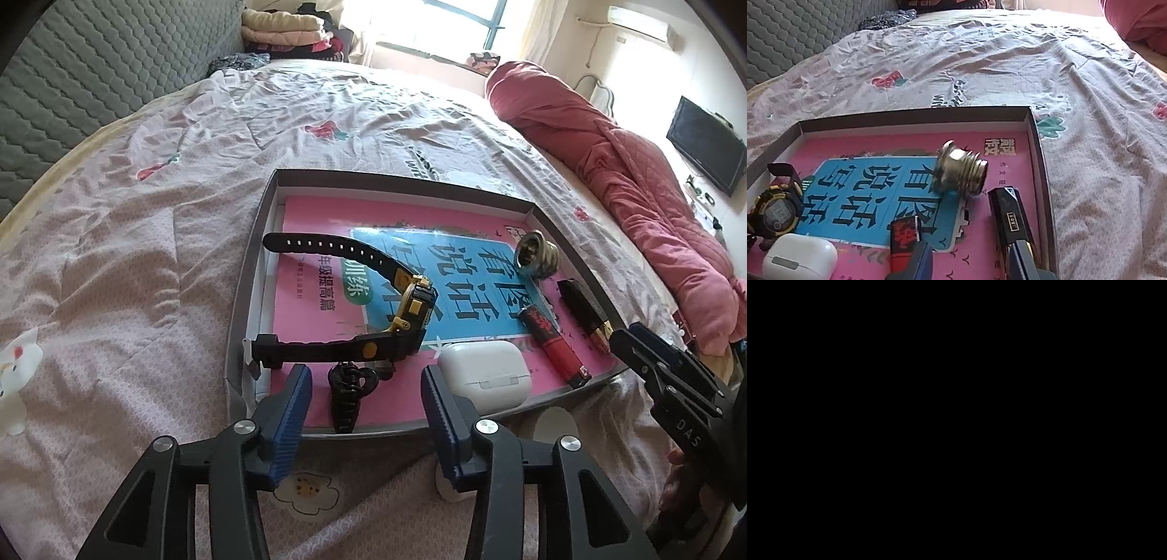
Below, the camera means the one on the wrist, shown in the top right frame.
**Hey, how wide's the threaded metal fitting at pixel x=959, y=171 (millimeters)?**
39 millimeters

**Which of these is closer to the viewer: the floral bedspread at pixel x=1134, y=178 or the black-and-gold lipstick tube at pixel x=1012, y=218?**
the black-and-gold lipstick tube

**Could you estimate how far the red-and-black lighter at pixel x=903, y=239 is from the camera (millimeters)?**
179 millimeters

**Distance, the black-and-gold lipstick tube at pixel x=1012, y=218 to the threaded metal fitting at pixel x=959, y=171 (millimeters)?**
56 millimeters

